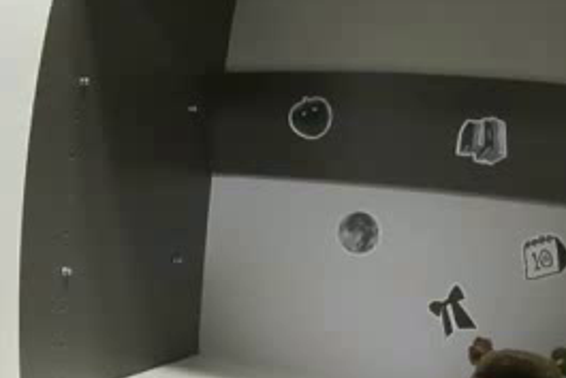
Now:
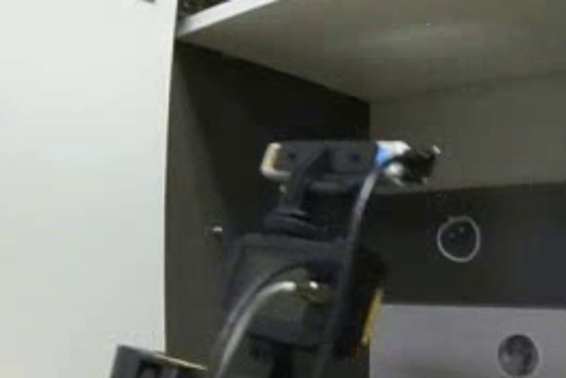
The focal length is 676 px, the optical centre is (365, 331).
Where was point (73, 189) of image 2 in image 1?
out of view
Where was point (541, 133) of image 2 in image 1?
[405, 30]
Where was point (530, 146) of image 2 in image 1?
[392, 40]
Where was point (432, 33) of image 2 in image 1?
out of view
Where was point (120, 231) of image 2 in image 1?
out of view
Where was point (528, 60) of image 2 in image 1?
out of view
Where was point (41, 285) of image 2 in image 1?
out of view
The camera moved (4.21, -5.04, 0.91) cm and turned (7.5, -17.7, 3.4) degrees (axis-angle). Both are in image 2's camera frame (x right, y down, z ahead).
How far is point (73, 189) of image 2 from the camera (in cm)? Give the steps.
In image 1: out of view, so can't triangulate
Estimated depth ~ 39.7 cm
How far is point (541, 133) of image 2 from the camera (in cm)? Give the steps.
In image 1: (405, 30)
Lens distortion: too large to triangulate
Estimated depth ~ 56.8 cm
